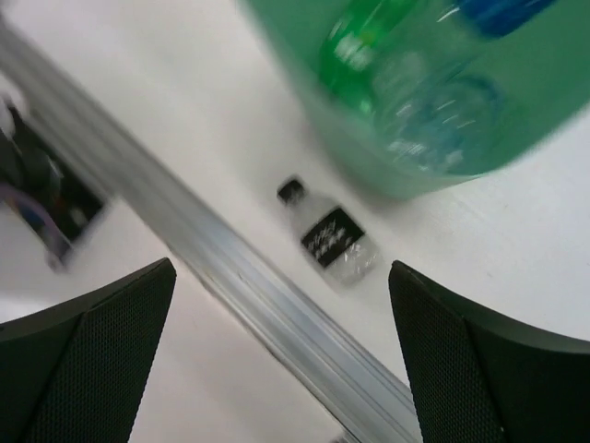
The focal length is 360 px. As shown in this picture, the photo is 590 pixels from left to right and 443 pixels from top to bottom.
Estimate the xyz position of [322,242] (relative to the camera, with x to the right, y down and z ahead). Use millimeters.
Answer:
(28, 16, 382)

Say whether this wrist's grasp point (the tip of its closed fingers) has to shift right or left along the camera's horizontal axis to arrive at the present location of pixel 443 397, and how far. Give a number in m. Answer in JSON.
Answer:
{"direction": "right", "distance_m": 0.046}

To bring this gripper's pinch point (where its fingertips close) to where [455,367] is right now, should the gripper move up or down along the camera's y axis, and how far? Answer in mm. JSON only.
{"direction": "down", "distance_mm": 18}

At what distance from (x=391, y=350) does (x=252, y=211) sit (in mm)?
235

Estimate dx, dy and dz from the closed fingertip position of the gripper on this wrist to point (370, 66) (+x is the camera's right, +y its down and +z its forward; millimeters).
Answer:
(79, -173, 202)

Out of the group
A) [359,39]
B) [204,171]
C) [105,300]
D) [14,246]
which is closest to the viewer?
[105,300]

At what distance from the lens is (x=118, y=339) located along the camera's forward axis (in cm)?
10.5

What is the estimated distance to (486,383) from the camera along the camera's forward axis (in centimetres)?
7.3

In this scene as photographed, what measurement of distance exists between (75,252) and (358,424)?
0.44 meters

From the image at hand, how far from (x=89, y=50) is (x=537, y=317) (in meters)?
0.68

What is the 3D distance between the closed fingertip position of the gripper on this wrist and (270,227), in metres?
0.30

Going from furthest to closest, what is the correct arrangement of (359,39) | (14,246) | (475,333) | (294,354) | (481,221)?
1. (14,246)
2. (294,354)
3. (481,221)
4. (359,39)
5. (475,333)

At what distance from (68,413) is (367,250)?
1.084ft

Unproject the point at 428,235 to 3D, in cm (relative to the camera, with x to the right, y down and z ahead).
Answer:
(15.2, 1.0, 41.3)

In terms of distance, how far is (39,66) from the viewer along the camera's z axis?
0.54 meters

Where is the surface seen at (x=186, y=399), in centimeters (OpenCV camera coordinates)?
(-13.9, 22.1, 46.0)

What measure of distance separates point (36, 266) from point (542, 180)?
665 millimetres

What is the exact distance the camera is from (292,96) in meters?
0.45

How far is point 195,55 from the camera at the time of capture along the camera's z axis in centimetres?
48.2

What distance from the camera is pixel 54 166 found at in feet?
1.63

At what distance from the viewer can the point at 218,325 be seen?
0.46m

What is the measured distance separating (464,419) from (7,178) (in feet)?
1.65

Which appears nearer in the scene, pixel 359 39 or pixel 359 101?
pixel 359 39

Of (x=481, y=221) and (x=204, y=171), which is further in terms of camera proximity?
(x=204, y=171)

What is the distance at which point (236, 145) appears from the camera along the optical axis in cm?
46.6

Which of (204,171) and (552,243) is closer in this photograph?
(552,243)

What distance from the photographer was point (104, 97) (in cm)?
51.0
